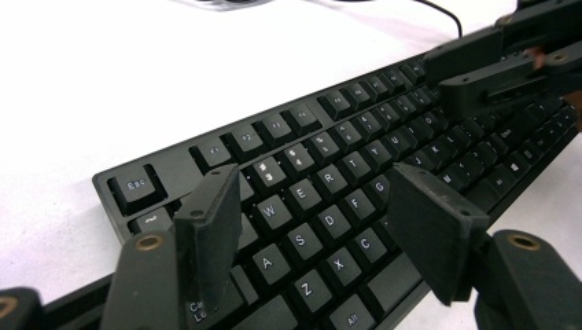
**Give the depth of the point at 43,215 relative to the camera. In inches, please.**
5.2in

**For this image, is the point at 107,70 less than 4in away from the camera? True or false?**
false

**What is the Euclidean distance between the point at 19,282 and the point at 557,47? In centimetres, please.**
29.1cm

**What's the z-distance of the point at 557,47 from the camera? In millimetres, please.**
170mm

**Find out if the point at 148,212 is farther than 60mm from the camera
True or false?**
true

